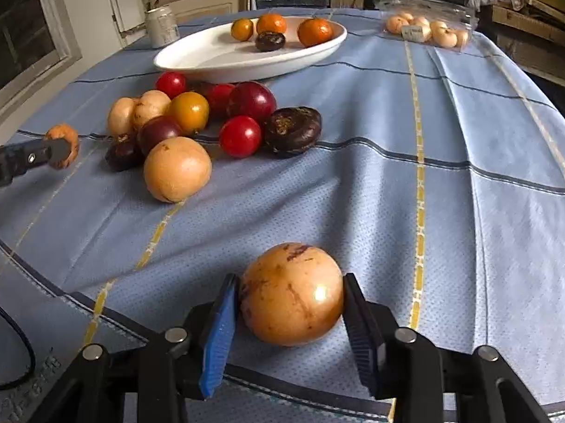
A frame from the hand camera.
<question>Does the red tomato @ (240, 136) fail to be farther from the lens than the orange-yellow fruit @ (292, 287)?</question>
<answer>no</answer>
<question>If rows were numbered upward starting from the bottom edge, which of the orange-yellow fruit @ (292, 287) or the red tomato @ (240, 136) would be in a lower-numbered row?</question>
<answer>the orange-yellow fruit</answer>
<question>Switching sharp focus from the orange-yellow fruit @ (292, 287) to the dark wrinkled fruit @ (289, 130), should the focus distance move nearer or farther?</question>
<answer>farther</answer>
